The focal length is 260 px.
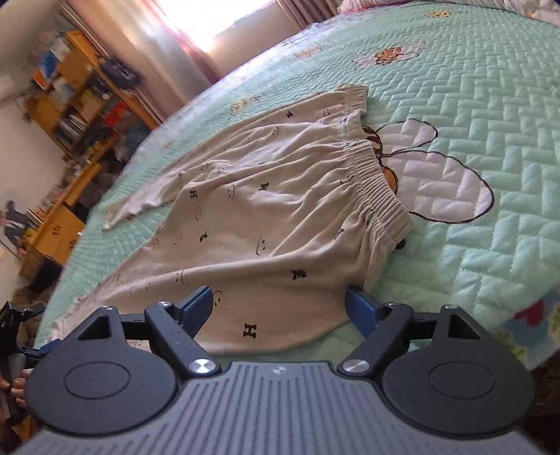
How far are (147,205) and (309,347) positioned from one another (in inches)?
17.86

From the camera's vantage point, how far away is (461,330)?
0.230ft

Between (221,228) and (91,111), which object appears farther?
(91,111)

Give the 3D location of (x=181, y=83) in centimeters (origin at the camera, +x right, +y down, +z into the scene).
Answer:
(-94.1, -136.8, 205.7)

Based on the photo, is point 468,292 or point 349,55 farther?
point 349,55

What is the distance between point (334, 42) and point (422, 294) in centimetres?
76.6

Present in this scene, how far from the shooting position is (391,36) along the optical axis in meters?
0.422

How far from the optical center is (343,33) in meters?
0.672

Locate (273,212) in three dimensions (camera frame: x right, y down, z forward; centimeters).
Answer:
(-0.7, -1.3, 21.2)

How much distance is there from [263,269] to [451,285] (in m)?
0.109

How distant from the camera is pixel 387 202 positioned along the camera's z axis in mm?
150

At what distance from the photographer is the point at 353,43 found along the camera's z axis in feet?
1.657

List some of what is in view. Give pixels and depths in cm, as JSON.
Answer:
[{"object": "trousers", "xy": [265, 224], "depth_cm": 21.0}, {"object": "elastic waistband", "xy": [371, 181], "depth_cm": 16.9}]

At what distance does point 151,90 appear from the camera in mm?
2041

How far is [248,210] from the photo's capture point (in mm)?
236

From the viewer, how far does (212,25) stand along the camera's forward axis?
1.921 metres

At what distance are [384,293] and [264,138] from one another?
0.850ft

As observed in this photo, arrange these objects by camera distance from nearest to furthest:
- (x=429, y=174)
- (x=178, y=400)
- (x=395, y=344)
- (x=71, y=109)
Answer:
(x=178, y=400) < (x=395, y=344) < (x=429, y=174) < (x=71, y=109)
